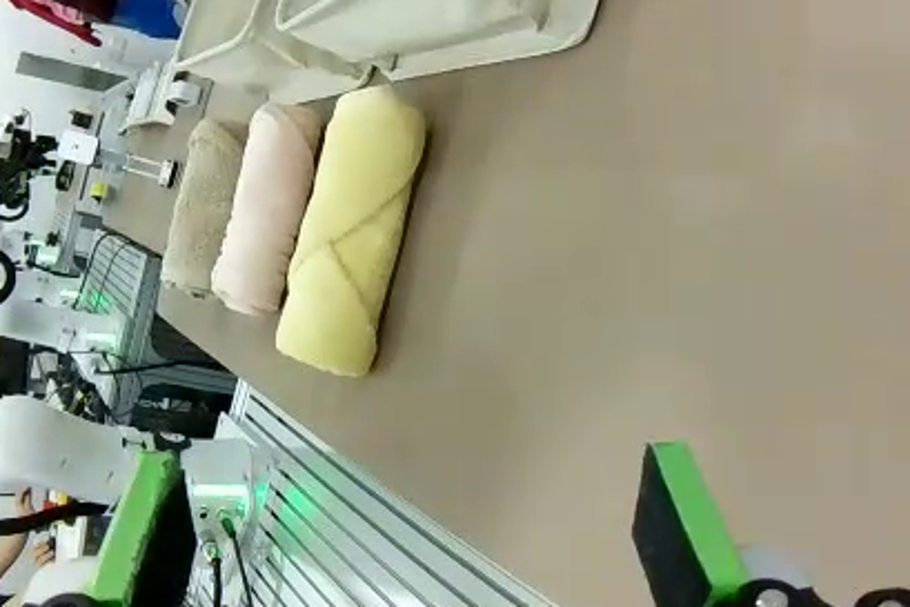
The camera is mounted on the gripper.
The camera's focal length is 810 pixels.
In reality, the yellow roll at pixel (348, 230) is 0.079 metres wide.
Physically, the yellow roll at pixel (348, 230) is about 0.220 metres in length.
